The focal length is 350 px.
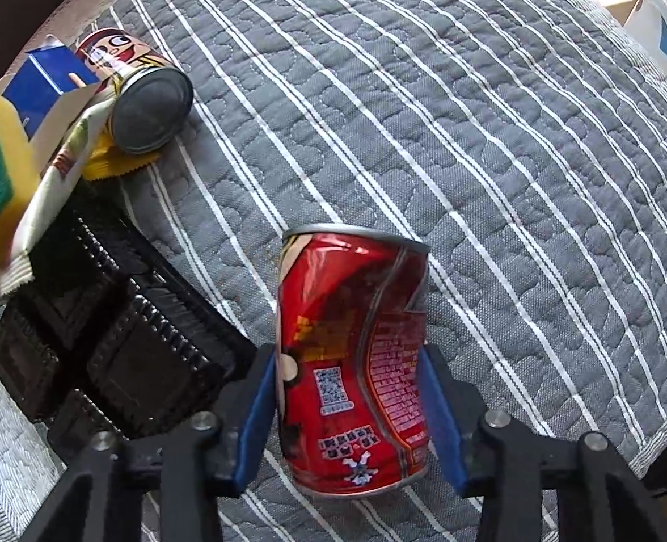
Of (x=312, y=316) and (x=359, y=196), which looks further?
(x=359, y=196)

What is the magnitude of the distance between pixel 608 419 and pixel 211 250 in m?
0.210

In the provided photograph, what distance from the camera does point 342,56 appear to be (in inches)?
6.36

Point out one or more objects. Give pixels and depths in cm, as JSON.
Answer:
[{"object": "dented red can", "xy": [354, 358], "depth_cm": 9.8}]

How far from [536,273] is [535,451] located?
3.69 inches

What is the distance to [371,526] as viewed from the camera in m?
0.128

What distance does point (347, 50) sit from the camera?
161mm

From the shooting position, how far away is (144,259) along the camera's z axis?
131mm

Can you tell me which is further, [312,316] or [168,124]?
[168,124]

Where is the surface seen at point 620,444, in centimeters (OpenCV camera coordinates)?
(14.3, 8.9, 11.4)

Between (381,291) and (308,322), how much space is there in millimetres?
22

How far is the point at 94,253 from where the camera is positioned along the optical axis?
0.371ft

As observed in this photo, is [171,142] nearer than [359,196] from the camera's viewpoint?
No

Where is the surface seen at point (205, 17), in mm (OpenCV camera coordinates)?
(-91, -174, 182)

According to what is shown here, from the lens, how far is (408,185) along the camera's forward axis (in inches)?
5.80

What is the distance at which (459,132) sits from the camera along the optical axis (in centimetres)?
14.8

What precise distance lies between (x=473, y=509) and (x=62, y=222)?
0.218m

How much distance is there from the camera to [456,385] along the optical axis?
3.47 inches
